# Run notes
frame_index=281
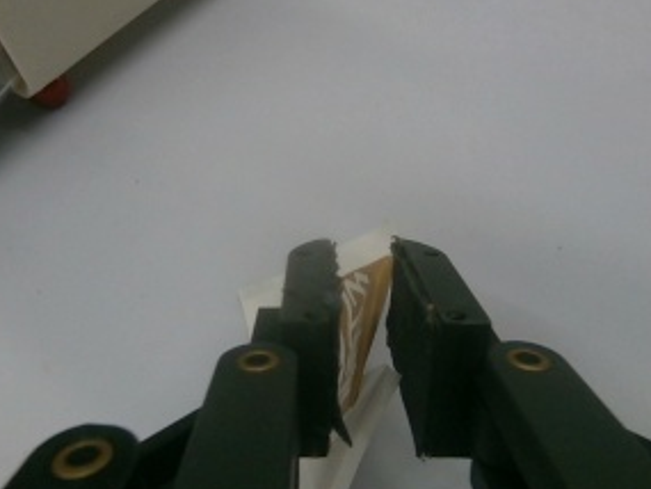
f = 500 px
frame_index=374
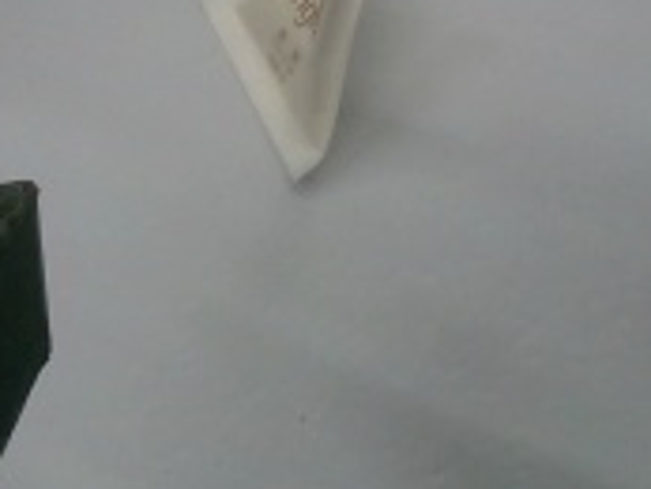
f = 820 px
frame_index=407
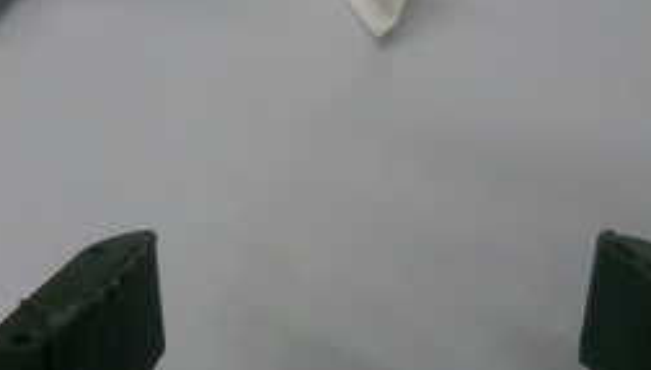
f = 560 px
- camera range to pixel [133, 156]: 16.8 cm.
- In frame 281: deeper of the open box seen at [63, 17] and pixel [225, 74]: Pixel [225, 74].
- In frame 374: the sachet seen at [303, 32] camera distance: 18.0 cm.
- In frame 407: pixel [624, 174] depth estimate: 13.5 cm.
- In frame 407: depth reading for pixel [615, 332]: 8.4 cm.
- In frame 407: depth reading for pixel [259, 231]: 14.5 cm.
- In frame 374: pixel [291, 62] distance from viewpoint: 18.3 cm.
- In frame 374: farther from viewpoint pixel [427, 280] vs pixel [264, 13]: Pixel [264, 13].
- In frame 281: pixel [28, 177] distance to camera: 17.7 cm.
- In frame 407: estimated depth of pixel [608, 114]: 14.5 cm.
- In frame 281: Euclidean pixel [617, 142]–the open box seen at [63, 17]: 20.4 cm.
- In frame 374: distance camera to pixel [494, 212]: 16.6 cm.
